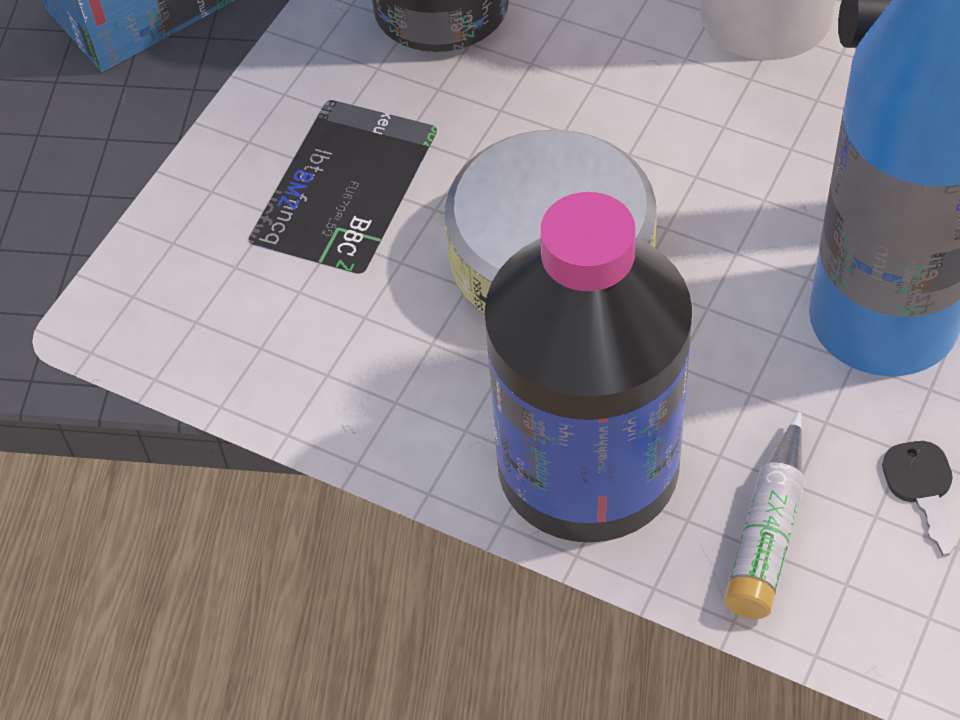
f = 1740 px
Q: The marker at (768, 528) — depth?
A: It's about 626 millimeters away.
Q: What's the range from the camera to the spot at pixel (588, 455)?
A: Its depth is about 595 millimeters.
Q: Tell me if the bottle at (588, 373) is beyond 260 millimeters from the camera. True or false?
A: true
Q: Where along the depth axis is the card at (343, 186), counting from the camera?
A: The card at (343, 186) sits about 749 millimeters away.
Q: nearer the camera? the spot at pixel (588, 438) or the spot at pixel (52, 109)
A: The spot at pixel (588, 438) is closer to the camera.
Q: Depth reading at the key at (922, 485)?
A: It's roughly 649 millimeters from the lens.
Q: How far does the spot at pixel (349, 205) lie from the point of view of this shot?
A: 743 millimeters.
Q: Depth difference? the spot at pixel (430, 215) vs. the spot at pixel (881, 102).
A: The spot at pixel (430, 215) is farther by 167 millimeters.
